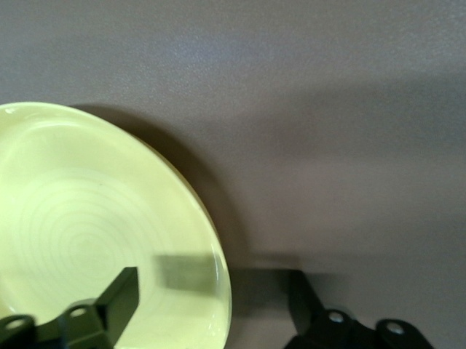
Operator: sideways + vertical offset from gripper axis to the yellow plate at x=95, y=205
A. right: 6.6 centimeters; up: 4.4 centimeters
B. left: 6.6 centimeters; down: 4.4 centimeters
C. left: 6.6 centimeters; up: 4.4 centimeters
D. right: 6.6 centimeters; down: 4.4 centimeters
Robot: C
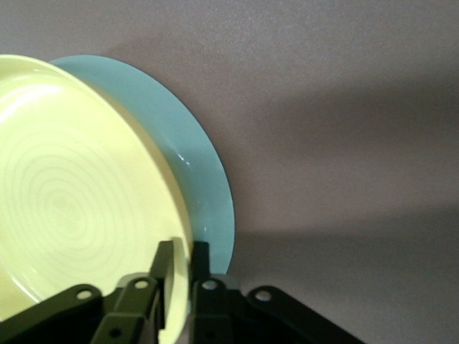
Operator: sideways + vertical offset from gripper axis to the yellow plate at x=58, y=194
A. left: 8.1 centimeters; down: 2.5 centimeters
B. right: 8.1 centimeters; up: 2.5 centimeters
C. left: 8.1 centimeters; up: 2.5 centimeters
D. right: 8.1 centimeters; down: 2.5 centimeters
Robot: C
